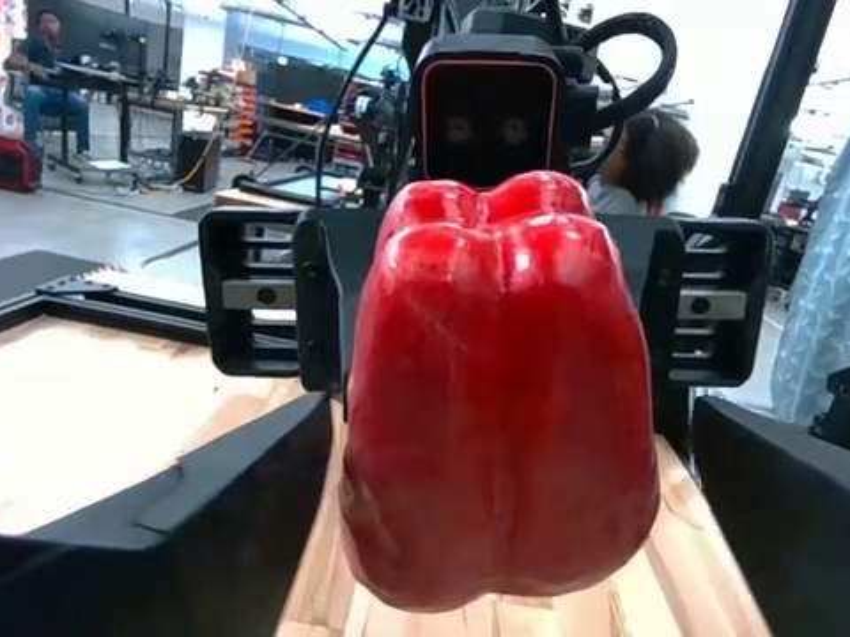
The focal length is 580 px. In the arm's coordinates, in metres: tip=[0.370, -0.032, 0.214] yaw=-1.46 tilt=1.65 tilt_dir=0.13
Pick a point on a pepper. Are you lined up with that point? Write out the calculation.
Pepper: at (494, 370)
Going straight down, the gripper lands: below the image
Gap right in the image ~ -0.010 m
Gap up in the image ~ -0.019 m (as if seen from straight overhead; perspective puts the point's pixel above the landing spot)
Image right, in the arm's axes = (cos(yaw), sin(yaw)) = (cos(-1.46), sin(-1.46)) = (0.111, -0.994)
Image up, in the arm's axes = (-sin(yaw), cos(yaw)) = (0.994, 0.111)
Move = gap right * image right + gap up * image up = -0.010 * (0.111, -0.994) + (-0.019) * (0.994, 0.111) = (-0.020, 0.008) m
New position = tip + move = (0.370, -0.032) + (-0.020, 0.008) = (0.350, -0.024) m
Length of the move = sqrt((-0.020)**2 + 0.008**2) = 0.022 m
Lined up (within 0.02 m)? 0.022 >= 0.02, so no
